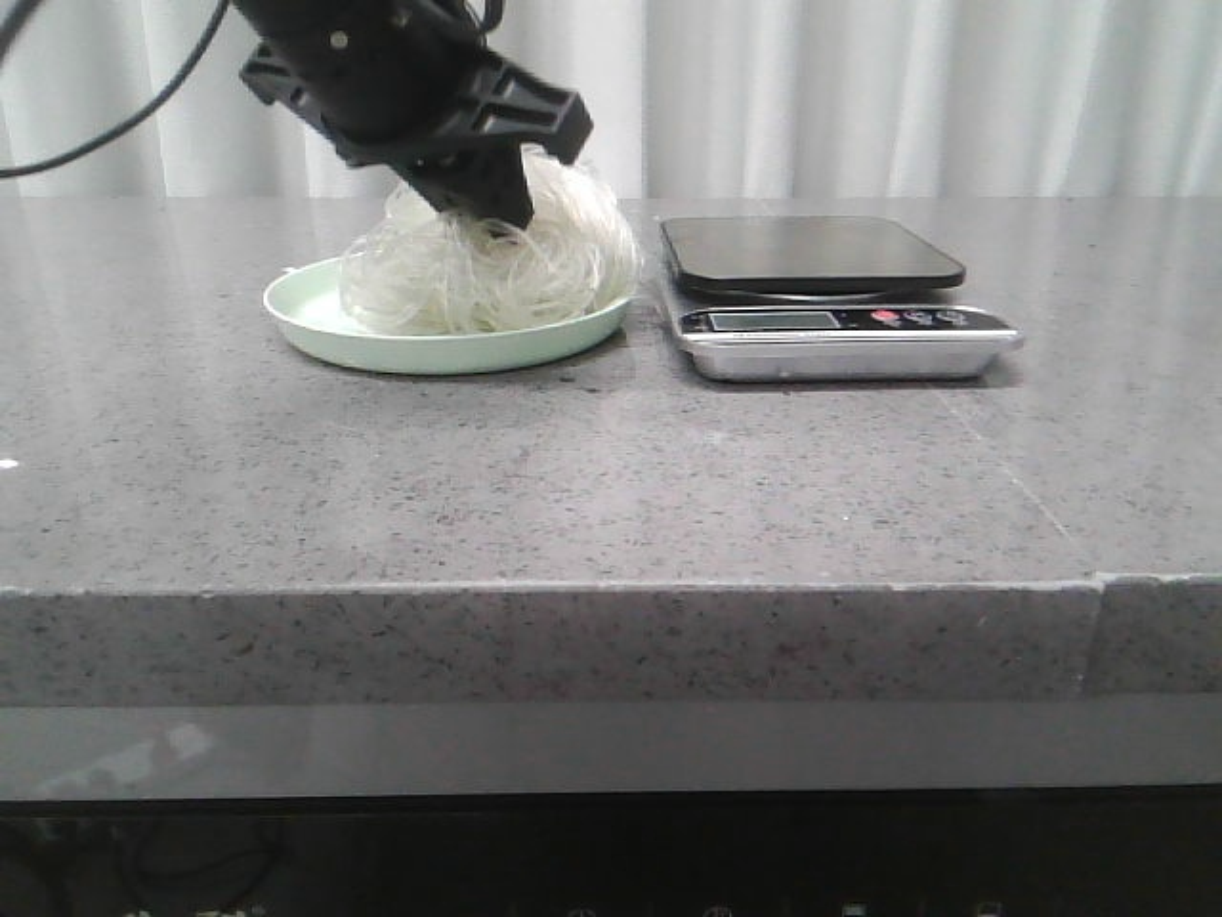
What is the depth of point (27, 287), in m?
0.979
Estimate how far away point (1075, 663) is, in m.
0.270
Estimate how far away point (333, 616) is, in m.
0.261
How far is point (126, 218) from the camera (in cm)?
89.5
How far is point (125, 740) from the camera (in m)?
0.298
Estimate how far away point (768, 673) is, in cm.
27.0
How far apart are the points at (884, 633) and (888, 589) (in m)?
0.014
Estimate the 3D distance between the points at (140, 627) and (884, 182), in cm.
78.5
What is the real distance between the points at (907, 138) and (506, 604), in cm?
71.6
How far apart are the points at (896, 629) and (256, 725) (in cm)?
19.9
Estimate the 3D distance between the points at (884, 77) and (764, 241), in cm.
19.2
